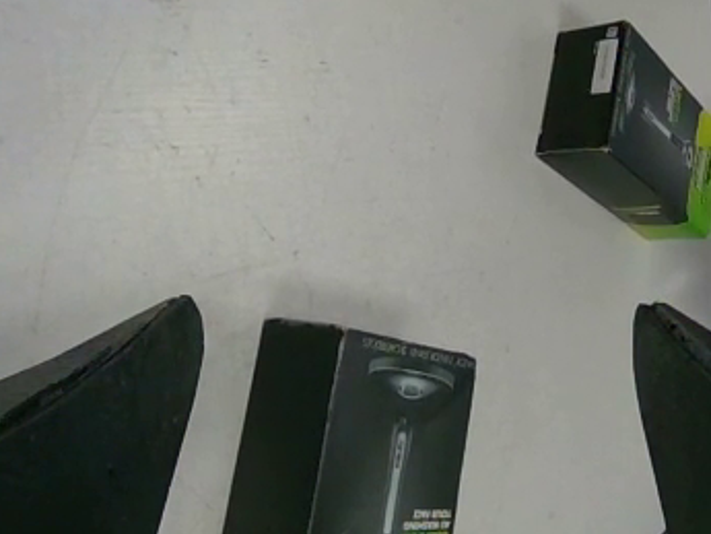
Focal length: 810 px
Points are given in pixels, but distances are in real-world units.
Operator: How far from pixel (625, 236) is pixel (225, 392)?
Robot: ~38.6 cm
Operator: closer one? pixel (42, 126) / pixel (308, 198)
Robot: pixel (42, 126)
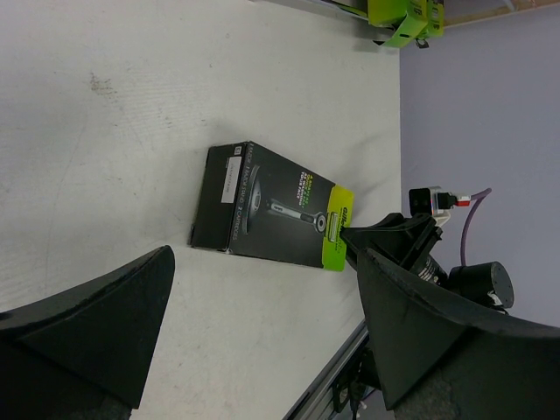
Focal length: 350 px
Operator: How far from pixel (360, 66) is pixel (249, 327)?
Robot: ~43.6 cm
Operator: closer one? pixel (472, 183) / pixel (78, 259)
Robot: pixel (78, 259)
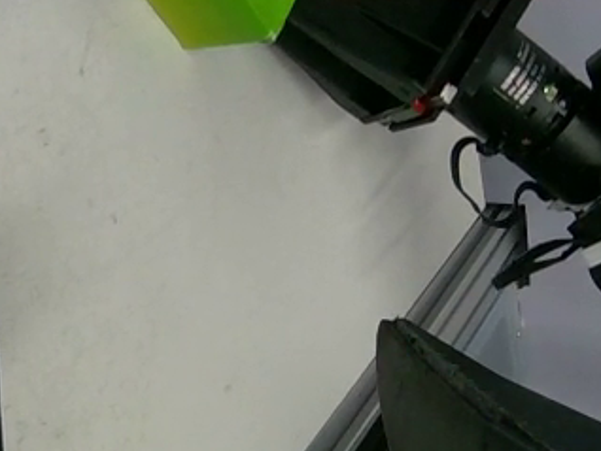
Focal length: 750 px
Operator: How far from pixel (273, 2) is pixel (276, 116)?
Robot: ~10.7 cm
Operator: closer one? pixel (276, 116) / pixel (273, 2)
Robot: pixel (273, 2)
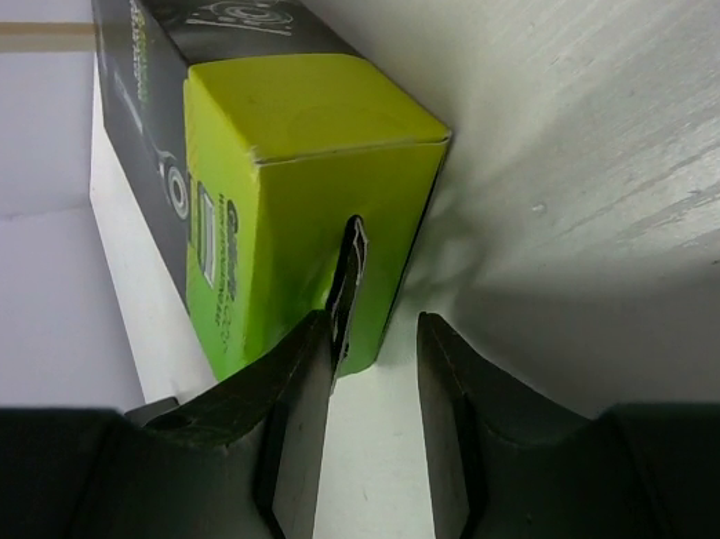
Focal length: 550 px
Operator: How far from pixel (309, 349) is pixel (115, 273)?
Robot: ~83.1 cm
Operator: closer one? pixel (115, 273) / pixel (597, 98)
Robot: pixel (597, 98)
